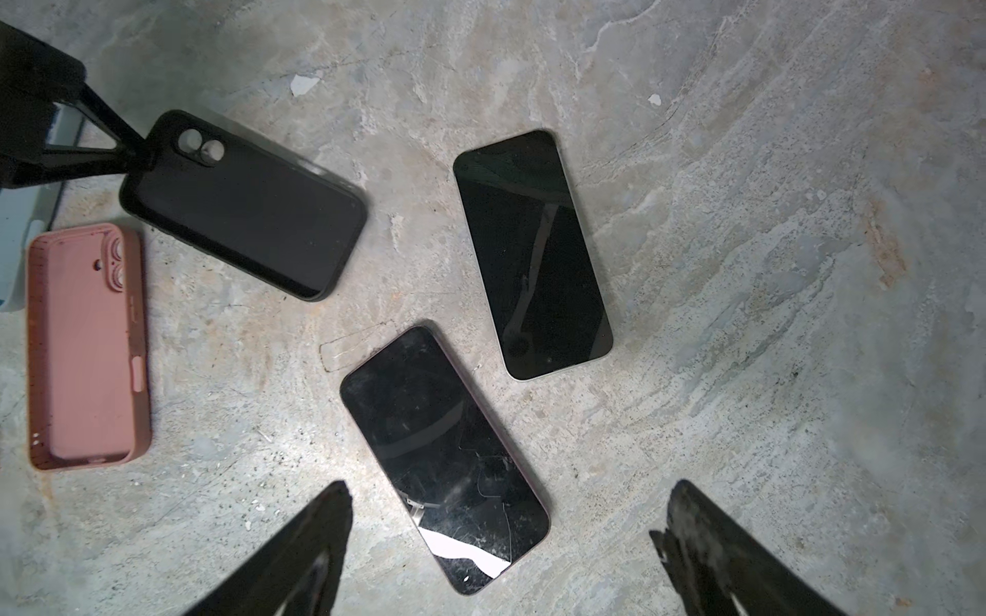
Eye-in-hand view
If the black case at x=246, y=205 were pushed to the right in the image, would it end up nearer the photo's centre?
Yes

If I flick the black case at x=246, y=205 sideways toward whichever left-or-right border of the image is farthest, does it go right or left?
Right

